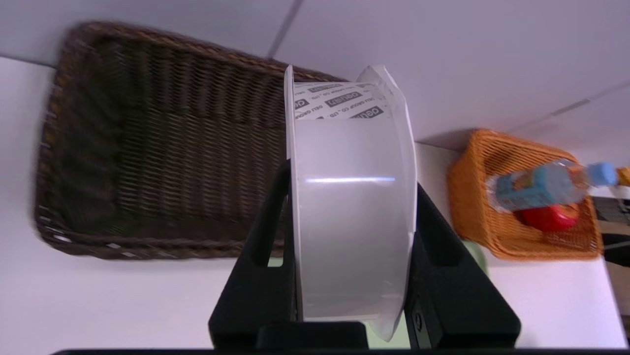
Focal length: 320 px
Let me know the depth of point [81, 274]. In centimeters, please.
30.6
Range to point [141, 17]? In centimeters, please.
29.1
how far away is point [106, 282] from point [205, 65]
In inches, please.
9.4
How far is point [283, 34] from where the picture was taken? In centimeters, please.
31.0
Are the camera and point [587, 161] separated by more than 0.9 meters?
Nope
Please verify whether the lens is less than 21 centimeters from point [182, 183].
Nope
